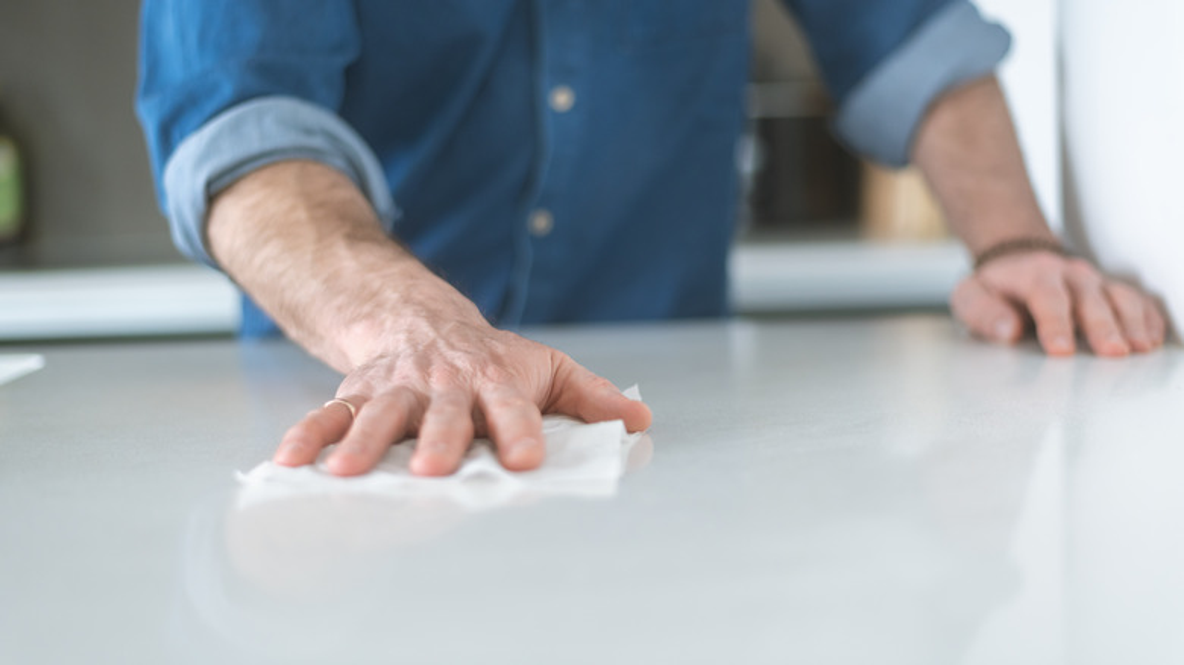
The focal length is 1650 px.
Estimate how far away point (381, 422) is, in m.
0.79
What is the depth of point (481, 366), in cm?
83.8
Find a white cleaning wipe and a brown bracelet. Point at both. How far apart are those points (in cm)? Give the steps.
White cleaning wipe: pixel (475, 474), depth: about 77.2 cm
Brown bracelet: pixel (1019, 249), depth: about 117.2 cm
Difference across the image: about 37.9 cm
Depth difference = 117.2 - 77.2 = 40.0 cm
Total distance = sqrt(difference across the image^2 + depth difference^2) = sqrt(37.9^2 + 40.0^2) = 55.1 cm
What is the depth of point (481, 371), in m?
0.83
